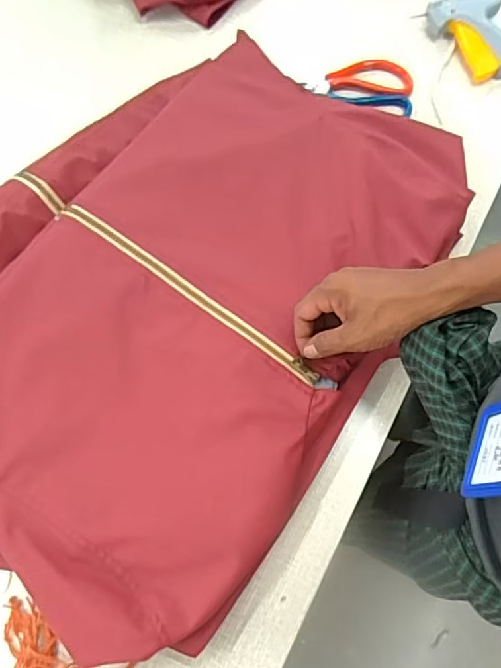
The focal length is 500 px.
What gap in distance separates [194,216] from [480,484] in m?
0.375

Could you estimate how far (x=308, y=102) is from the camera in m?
0.593

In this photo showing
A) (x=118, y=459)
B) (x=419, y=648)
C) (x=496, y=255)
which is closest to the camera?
(x=496, y=255)

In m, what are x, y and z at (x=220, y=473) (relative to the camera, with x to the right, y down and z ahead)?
(-0.026, 0.131, 0.443)

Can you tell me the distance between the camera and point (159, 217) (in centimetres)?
53.7

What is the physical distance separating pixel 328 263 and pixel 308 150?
125mm

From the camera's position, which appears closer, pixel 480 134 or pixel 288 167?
pixel 288 167

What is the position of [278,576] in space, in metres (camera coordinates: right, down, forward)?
(0.028, 0.239, 0.457)

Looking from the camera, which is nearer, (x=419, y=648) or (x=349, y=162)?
(x=349, y=162)

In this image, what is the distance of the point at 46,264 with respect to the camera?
1.687 ft

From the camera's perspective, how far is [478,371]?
406 mm

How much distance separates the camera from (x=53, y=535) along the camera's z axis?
0.411 m

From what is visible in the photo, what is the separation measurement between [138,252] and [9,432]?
20.7cm

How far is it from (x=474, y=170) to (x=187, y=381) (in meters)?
0.428

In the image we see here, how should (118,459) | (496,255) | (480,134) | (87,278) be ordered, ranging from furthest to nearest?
1. (480,134)
2. (87,278)
3. (118,459)
4. (496,255)

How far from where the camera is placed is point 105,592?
0.397 m

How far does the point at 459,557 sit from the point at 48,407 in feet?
1.244

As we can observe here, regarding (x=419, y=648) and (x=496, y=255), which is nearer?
(x=496, y=255)

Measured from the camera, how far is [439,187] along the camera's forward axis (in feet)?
1.783

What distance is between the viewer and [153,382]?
1.543 ft

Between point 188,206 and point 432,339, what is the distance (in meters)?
0.283

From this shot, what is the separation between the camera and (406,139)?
1.848 ft

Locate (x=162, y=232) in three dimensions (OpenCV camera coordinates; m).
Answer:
(-0.086, -0.095, 0.531)
